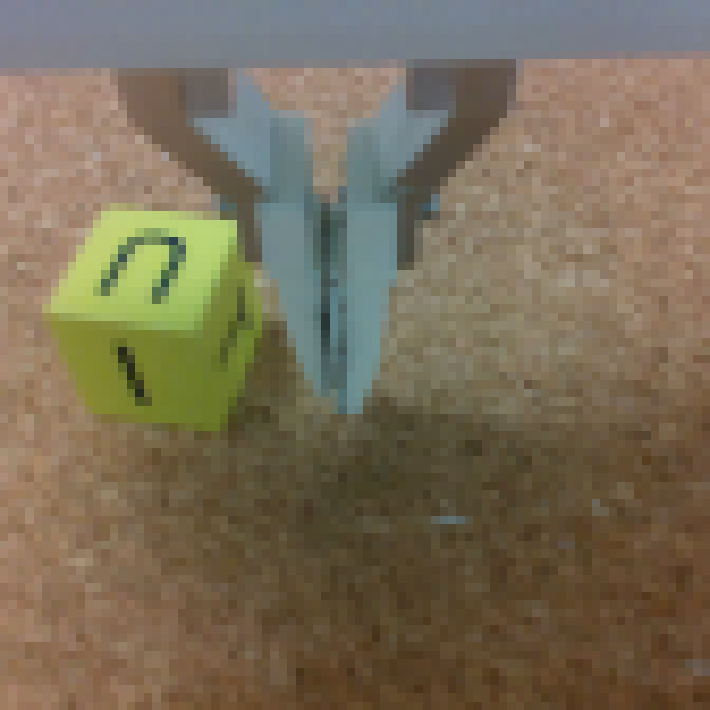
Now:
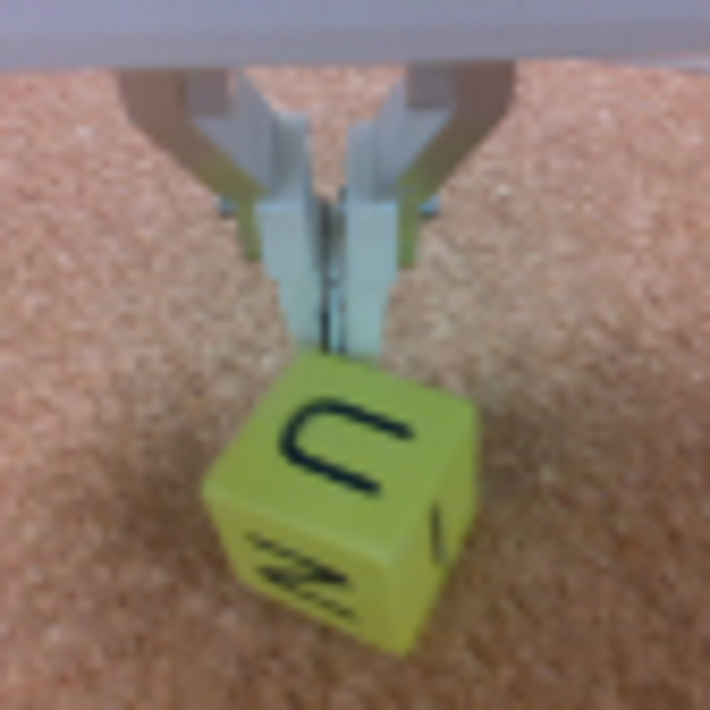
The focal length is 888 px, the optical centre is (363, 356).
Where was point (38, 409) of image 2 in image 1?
out of view
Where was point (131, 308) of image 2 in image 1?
out of view
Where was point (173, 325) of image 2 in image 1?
out of view
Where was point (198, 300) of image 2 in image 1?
out of view
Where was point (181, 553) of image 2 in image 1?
out of view
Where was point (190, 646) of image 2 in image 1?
out of view
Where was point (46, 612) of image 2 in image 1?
out of view
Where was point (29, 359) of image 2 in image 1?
out of view
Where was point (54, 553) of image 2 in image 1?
out of view
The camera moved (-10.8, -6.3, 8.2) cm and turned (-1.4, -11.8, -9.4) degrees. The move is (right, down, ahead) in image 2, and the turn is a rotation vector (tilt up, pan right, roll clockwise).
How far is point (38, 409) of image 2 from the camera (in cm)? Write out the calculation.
Same point in image 1: out of view, so can't triangulate
Depth ≈ 20.3 cm
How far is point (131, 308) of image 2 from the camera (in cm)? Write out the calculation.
Same point in image 1: out of view, so can't triangulate
Depth ≈ 22.1 cm
